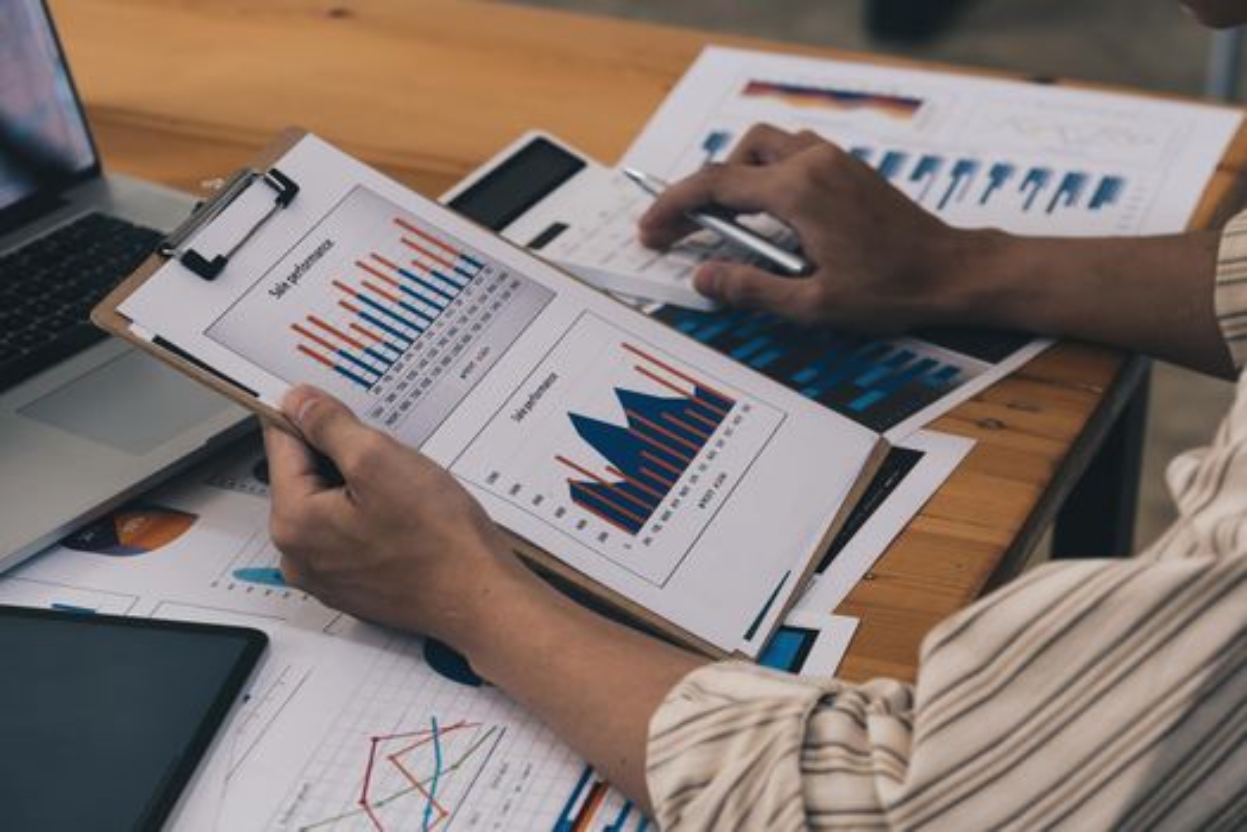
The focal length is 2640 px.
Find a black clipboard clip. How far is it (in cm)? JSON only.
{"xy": [217, 210], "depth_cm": 115.2}
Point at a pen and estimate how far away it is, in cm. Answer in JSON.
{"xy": [730, 229], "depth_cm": 132.2}
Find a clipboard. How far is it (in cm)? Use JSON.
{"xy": [269, 414], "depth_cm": 111.7}
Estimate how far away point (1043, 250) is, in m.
1.305
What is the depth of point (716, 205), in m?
1.332
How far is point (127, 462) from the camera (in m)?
1.205
